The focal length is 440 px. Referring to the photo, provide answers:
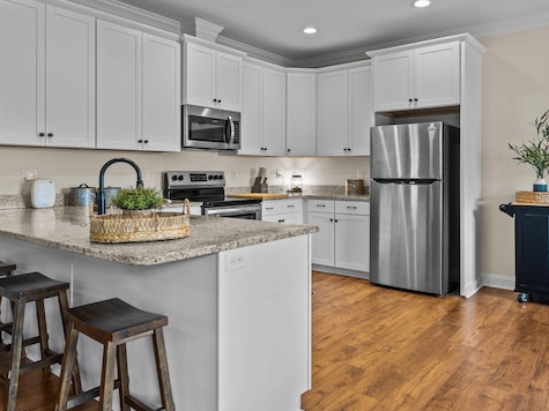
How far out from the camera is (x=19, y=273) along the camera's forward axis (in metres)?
2.80

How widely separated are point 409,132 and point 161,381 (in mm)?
3253

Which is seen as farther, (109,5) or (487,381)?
(109,5)

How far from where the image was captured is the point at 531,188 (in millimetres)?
4139

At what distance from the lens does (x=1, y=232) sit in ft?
6.87

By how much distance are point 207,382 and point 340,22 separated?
146 inches

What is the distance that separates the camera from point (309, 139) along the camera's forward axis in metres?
5.30

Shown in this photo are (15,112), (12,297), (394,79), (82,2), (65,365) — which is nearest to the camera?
(65,365)

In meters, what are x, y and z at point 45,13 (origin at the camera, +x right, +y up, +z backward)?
(-1.62, 1.37, -3.13)

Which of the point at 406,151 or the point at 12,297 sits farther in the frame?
the point at 406,151

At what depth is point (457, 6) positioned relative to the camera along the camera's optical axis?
12.5 ft

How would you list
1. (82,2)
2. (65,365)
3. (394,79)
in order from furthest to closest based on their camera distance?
1. (394,79)
2. (82,2)
3. (65,365)

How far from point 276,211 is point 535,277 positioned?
2576 mm

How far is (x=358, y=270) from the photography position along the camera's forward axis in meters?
4.77

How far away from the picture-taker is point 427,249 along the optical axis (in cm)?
410

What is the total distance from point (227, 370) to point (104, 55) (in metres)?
2.78

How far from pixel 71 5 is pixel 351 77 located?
294cm

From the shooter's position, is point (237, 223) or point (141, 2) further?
point (141, 2)

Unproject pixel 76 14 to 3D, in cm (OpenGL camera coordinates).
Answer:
(-148, 144, -329)

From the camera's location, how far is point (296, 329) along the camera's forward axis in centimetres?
210

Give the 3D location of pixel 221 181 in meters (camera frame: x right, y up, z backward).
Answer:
(-0.59, 0.27, -4.89)

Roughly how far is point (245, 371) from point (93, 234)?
82 cm

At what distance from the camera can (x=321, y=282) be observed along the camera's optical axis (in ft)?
15.4
